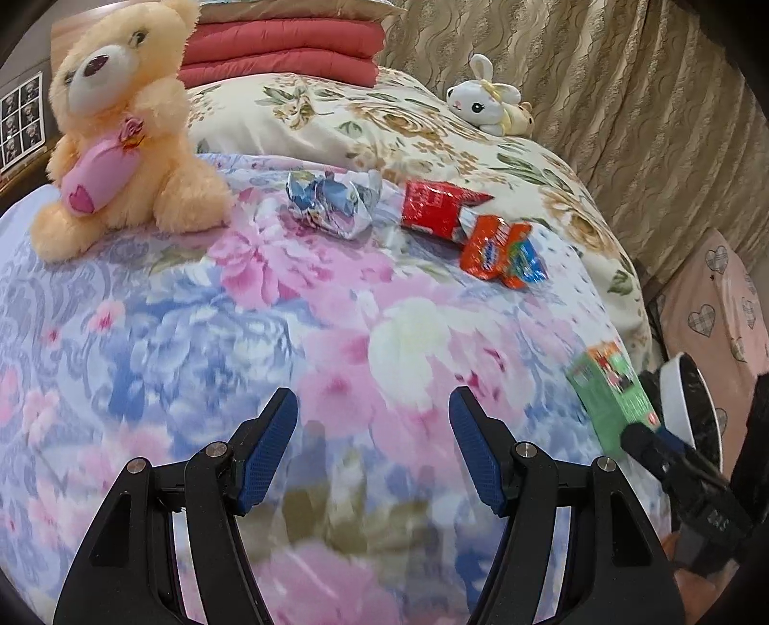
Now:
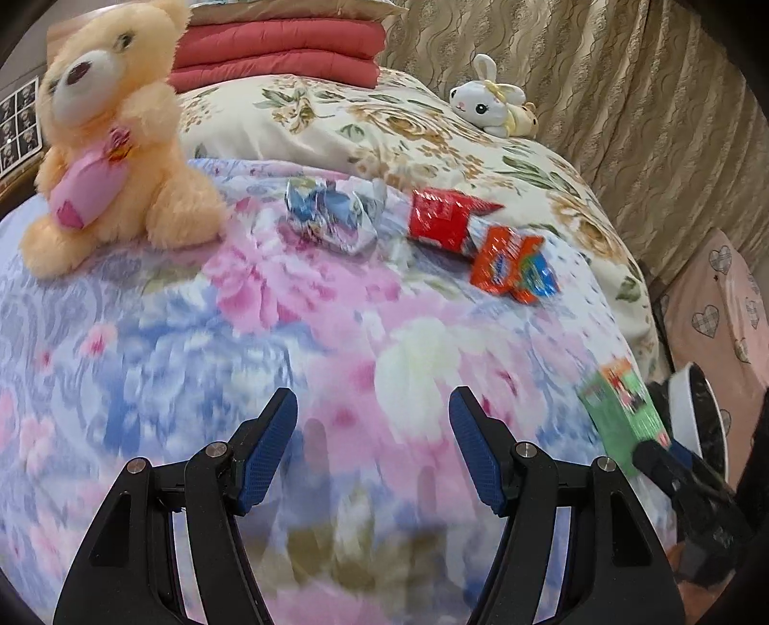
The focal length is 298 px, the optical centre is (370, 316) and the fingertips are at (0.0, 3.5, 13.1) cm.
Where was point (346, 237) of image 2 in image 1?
[343, 224]
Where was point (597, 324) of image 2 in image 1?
[587, 312]
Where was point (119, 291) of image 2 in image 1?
[127, 271]
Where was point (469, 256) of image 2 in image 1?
[459, 243]
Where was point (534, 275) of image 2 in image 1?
[522, 263]
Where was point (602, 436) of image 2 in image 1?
[591, 416]
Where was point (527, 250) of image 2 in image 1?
[514, 237]
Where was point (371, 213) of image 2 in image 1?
[367, 202]
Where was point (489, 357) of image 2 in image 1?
[478, 337]
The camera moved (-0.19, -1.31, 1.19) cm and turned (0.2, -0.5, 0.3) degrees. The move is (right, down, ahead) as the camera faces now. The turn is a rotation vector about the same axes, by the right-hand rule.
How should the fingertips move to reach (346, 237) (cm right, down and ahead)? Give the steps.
In image 1: (343, 224)
Lens distortion: too large to triangulate
Estimated depth: about 20.1 cm
Right of the camera = (x - centre x) * depth / focal length = (346 - 370) * 20.1 / 298 = -1.6 cm
Down from the camera = (y - centre y) * depth / focal length = (237 - 316) * 20.1 / 298 = -5.3 cm
From the fingertips = (right, down, depth) - fingertips = (-1.6, -5.3, 20.1) - (0.0, 3.5, 13.1) = (-1.6, -8.8, 7.0) cm
Between the fingers? no
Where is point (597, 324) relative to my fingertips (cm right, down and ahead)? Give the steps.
In image 1: (587, 312)
Lens distortion: too large to triangulate
Estimated depth: about 23.6 cm
Right of the camera: about 23.0 cm
Down from the camera: about 0.9 cm
From the fingertips = (right, down, depth) - fingertips = (23.0, 0.9, 23.6) - (0.0, 3.5, 13.1) = (23.0, -2.6, 10.5) cm
Between the fingers? no
